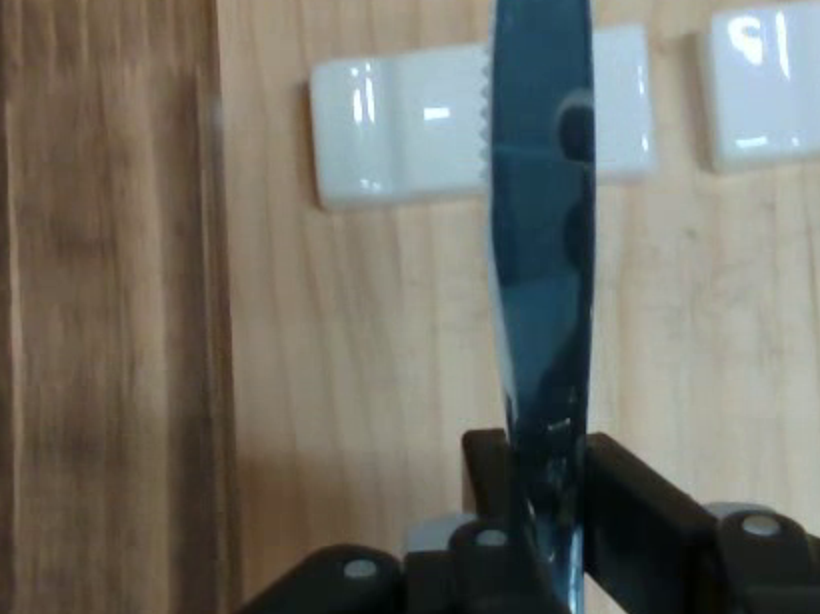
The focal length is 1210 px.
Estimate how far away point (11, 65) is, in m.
0.296
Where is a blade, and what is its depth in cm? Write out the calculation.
Pixel: (545, 93)
Endpoints: (493, 246), (593, 246)
Size in pixels = 593 - 493 = 100 px
Physical size ~ 1.4 cm
Distance = focal length * physical size / size in pixels = 1210 * 1.4 / 100 = 16.9 cm
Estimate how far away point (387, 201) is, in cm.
37.5
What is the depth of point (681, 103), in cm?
37.3
